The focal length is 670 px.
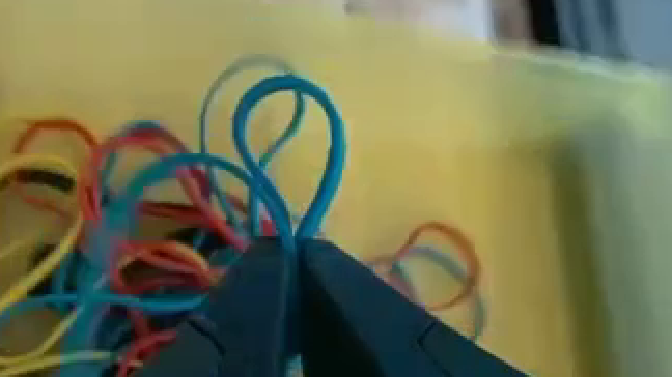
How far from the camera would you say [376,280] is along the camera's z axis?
0.297 feet

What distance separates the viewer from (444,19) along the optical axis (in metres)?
0.307

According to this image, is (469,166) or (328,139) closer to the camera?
(328,139)

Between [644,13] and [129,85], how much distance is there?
178.2 centimetres

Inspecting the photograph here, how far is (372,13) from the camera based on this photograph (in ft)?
0.946

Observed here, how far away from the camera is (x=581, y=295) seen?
0.290 meters

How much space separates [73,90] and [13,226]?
0.048 m

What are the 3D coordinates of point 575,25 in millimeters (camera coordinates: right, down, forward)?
(107, -74, 322)

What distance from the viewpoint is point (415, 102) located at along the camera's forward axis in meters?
0.249

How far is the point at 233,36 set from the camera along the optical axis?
196mm

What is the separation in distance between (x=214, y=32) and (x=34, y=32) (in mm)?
52

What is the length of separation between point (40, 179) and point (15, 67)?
36 mm

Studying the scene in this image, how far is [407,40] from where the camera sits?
0.212 m

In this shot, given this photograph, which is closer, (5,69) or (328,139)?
(5,69)

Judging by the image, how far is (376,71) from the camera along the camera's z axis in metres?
0.226

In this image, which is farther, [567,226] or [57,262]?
[567,226]

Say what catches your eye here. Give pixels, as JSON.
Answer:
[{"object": "blue band", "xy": [281, 143]}]

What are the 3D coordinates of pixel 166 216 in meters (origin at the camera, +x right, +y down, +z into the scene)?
(-0.051, 0.008, 0.200)
